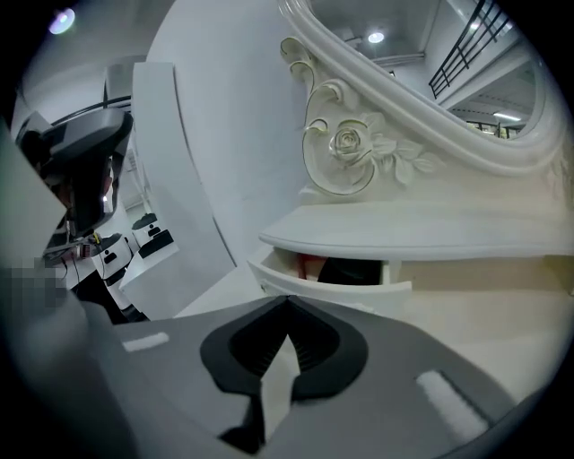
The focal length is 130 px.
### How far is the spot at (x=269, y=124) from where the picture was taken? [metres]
Looks like 0.280 metres.

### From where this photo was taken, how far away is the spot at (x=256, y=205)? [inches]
It's about 17.5 inches away.

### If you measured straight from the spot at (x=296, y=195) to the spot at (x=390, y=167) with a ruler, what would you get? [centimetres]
That's roughly 21.6 centimetres.

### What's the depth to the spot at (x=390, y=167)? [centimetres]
That's 15.6 centimetres.

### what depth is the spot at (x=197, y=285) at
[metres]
It's roughly 0.642 metres from the lens.

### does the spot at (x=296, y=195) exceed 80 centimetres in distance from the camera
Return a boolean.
false

